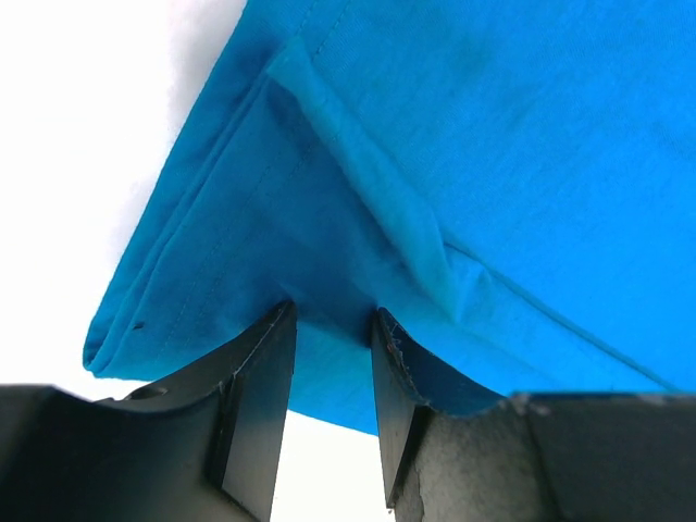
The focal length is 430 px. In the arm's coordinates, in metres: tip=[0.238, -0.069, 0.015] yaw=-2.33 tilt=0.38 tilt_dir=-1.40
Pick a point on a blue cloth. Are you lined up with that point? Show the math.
Blue cloth: pixel (472, 168)
Going straight down, the gripper lands at: (328, 304)
Gap right in the image ≈ 0.051 m
Gap up in the image ≈ 0.045 m
Image right, in the arm's axes = (cos(yaw), sin(yaw)) = (cos(-2.33), sin(-2.33)) = (-0.688, -0.725)
Image up, in the arm's axes = (-sin(yaw), cos(yaw)) = (0.725, -0.688)
Move = gap right × image right + gap up × image up = 0.051 × (-0.688, -0.725) + 0.045 × (0.725, -0.688) = (-0.002, -0.068) m
Target = tip + move = (0.238, -0.069) + (-0.002, -0.068) = (0.236, -0.137) m
Length of the move = √((-0.002)² + (-0.068)²) = 0.068 m
Lined up (within 0.02 m)? 0.068 ≥ 0.02, so no
